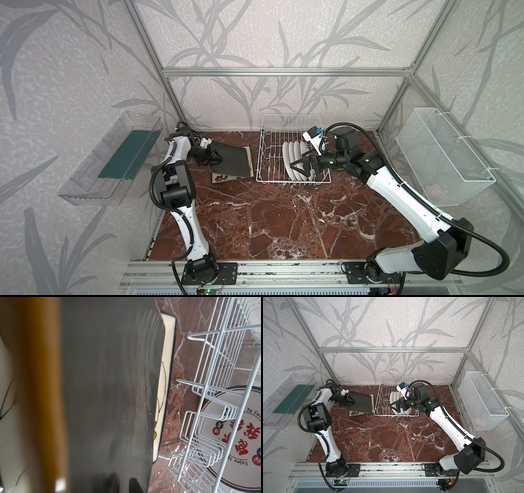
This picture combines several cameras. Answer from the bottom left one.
**How far is the end plate at (256, 440) from where the fingertips are in cm? Round it. Format: JSON**
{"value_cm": 35}

